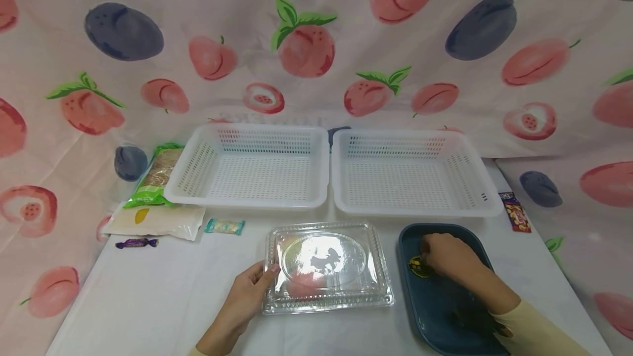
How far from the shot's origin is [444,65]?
0.465 m

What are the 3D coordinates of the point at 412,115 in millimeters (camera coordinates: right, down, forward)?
(238, -172, 582)

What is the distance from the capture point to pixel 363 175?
654 millimetres

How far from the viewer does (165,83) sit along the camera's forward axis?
503mm

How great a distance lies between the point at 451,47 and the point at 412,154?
1.023 ft

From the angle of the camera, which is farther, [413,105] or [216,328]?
[413,105]

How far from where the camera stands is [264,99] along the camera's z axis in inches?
21.83

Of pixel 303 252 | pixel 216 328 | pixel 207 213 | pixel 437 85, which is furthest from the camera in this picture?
pixel 207 213

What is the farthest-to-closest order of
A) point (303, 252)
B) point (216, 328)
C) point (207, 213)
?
1. point (207, 213)
2. point (303, 252)
3. point (216, 328)

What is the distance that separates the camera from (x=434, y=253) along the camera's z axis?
16.59 inches

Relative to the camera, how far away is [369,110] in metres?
0.562

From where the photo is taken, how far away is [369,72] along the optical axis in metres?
0.466

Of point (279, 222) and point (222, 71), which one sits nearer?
point (222, 71)

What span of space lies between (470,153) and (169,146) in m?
0.818

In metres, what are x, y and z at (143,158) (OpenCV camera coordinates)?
(-0.475, -0.062, 0.656)

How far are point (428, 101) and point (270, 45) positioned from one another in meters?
0.361

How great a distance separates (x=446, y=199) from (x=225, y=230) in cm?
55.1

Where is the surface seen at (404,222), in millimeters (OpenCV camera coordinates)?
(213, 114, 563)

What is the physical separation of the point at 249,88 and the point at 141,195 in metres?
0.396

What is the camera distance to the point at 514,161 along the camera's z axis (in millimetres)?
688

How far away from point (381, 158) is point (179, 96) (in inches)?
21.21

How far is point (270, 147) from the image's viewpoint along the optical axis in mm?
688
